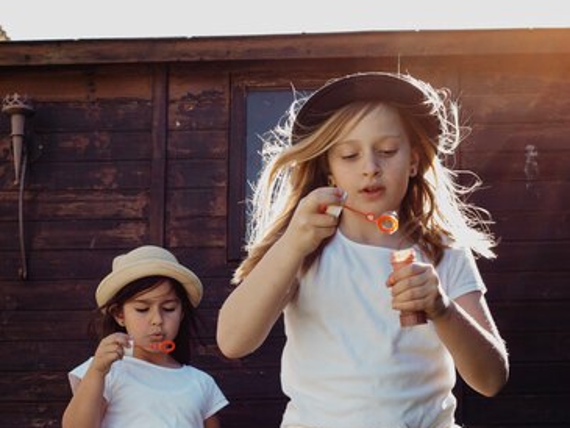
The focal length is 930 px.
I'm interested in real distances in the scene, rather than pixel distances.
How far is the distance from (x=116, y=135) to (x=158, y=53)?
526 millimetres

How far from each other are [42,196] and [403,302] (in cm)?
377

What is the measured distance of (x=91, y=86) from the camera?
17.2 ft

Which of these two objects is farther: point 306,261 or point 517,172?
point 517,172

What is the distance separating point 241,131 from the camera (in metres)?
5.14

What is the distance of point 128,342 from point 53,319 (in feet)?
6.83

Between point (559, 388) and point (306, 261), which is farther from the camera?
point (559, 388)

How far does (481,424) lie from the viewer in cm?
483

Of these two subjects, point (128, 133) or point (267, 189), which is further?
point (128, 133)

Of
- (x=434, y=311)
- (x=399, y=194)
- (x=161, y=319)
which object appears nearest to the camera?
(x=434, y=311)

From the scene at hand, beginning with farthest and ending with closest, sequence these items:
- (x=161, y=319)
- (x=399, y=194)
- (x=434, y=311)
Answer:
(x=161, y=319)
(x=399, y=194)
(x=434, y=311)

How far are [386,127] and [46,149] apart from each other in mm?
3445

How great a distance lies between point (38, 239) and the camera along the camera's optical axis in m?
5.13

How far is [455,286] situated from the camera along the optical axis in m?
2.14

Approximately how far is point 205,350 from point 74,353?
72cm

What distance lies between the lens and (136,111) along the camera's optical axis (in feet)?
17.1

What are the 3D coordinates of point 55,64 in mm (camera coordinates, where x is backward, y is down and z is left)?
(-5096, -806, 1240)

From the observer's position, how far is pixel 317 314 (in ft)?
6.70

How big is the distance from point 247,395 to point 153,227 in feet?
3.41

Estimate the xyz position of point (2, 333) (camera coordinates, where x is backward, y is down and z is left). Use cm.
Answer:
(-508, 65, 153)

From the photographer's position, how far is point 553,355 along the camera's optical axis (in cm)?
486

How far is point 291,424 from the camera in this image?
2.04 metres

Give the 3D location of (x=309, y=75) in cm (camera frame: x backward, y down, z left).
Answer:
(-513, -76, -14)
